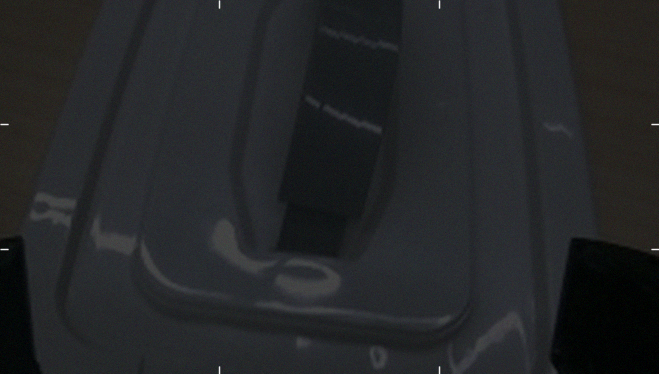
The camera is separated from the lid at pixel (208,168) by 8.0 in.
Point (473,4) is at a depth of 10.3 in.
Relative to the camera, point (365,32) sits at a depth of 7.2 in.
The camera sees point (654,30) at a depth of 10.3 in.
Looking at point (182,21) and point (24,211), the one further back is point (182,21).
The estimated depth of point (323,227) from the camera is 7.1 in.
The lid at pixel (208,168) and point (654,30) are 7.2 in apart.
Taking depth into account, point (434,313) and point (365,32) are 3.2 in apart.
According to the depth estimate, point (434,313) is 6.8 in from the camera.
